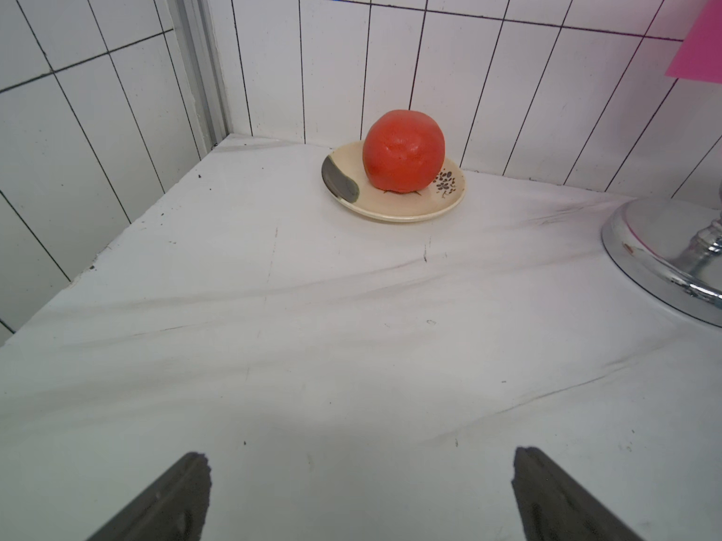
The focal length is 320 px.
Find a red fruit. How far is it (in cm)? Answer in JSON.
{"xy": [405, 139], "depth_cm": 30.4}
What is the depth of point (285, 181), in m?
0.35
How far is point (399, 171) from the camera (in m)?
0.31
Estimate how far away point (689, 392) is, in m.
0.21
